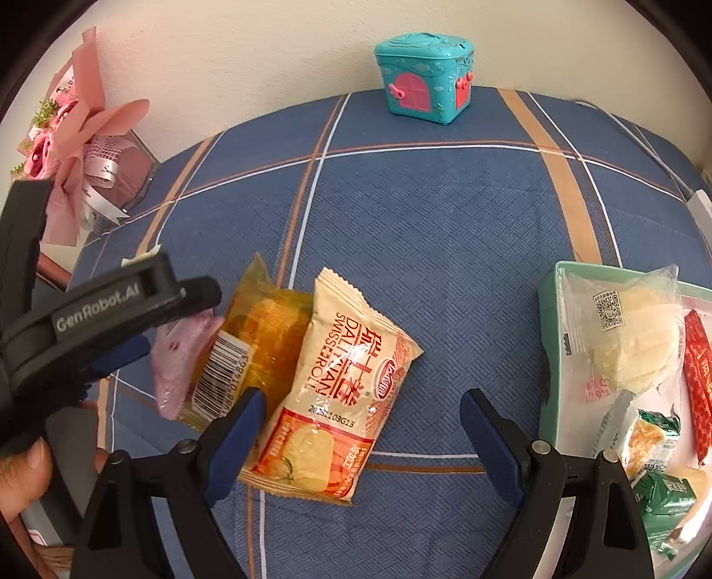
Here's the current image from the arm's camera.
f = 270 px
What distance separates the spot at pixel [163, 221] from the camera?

The camera is 257 mm from the spot at pixel [163, 221].

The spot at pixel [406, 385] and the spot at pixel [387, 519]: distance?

About 76 mm apart.

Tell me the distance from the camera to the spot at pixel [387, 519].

Roughly 115 mm from the viewpoint.

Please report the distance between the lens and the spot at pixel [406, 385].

Approximately 139 mm.

